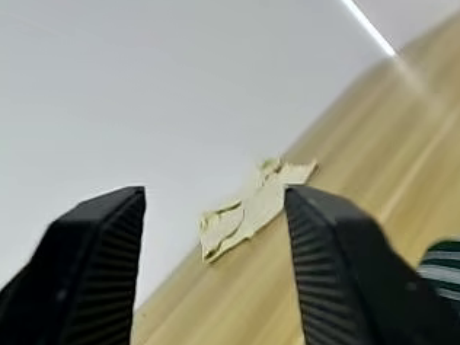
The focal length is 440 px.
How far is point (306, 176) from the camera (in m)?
0.704
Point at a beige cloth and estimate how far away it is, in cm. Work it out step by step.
Pixel: (242, 217)
Edge pixels: (202, 247), (299, 164)
Size in pixels = sqrt((299 - 202)^2 + (247 - 164)^2) = 128 px
Physical size: about 21.9 cm
Distance = focal length * physical size / size in pixels = 440 * 21.9 / 128 = 75.3 cm
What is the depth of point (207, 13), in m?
0.844
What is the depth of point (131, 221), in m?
0.089
